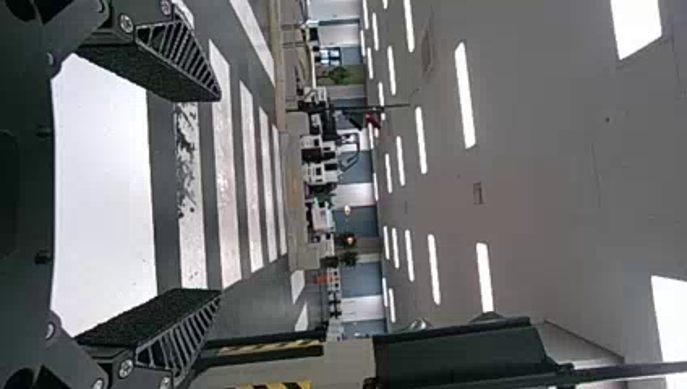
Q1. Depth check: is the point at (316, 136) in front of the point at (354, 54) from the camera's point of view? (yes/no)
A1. yes

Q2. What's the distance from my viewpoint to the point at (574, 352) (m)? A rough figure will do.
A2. 2.3 m

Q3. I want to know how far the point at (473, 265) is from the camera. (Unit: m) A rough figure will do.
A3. 4.5 m

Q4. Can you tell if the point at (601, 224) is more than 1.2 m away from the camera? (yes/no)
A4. yes

